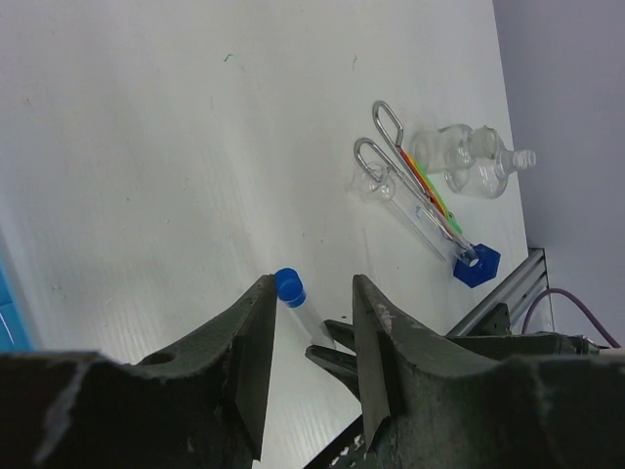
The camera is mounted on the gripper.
Compare the depth of the surface at column 59, row 277 and the surface at column 596, row 152; which is closer to the camera?
Answer: The surface at column 59, row 277.
Could you tell me how far apart the surface at column 596, row 152 and the surface at column 59, row 277 really are? Report lengths in inches.
Answer: 27.9 inches.
Am I right that the surface at column 116, row 310 is closer to the camera than the surface at column 380, row 164, or not?
Answer: Yes.
Distance of the surface at column 504, row 88 relative to the surface at column 521, row 110? Report lengths in inches.
Answer: 3.0 inches.
Please determine how far apart the surface at column 380, row 164 and the surface at column 549, row 118 are. Report lengths in inches.
Answer: 16.8 inches.
From the viewpoint of this shot, is the surface at column 549, row 118 under 50 inches away?
Answer: Yes.
Find the distance between the surface at column 504, row 88 and the camera. Report lengths in inches.
Answer: 23.5 inches.
Tell me the distance between the camera and the surface at column 521, row 110. Report lengths in inches.
Answer: 25.4 inches.
